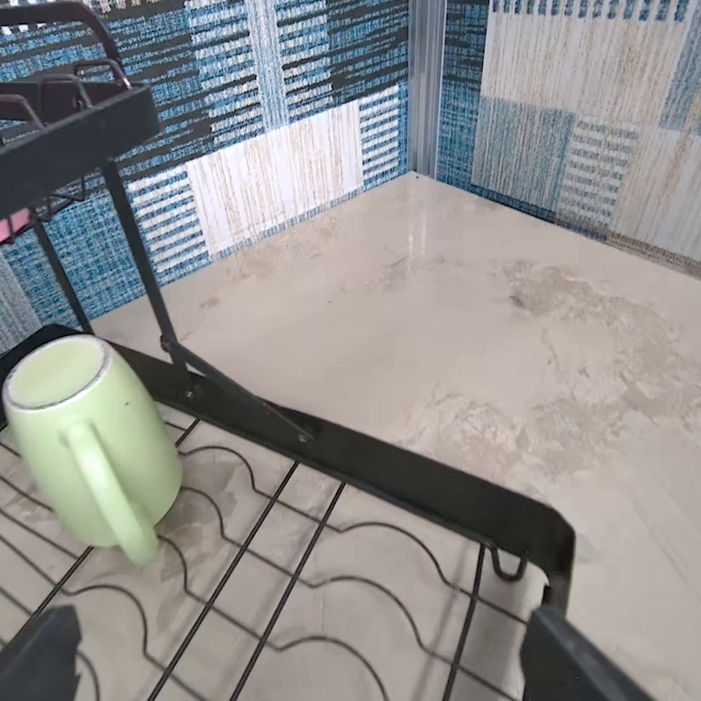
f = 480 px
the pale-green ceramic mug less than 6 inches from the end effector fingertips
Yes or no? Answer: No.
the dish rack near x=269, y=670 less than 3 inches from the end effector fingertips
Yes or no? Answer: No.
